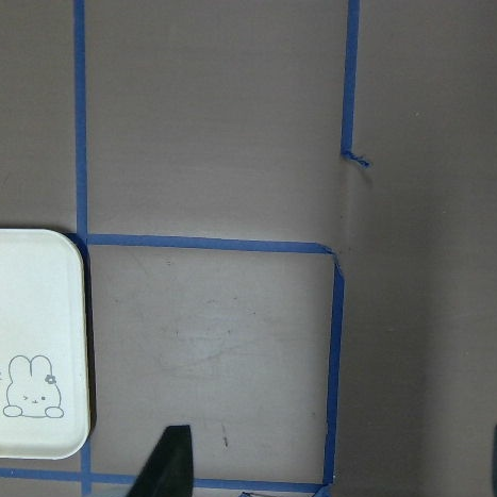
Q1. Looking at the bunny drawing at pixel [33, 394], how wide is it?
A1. 4.7 centimetres

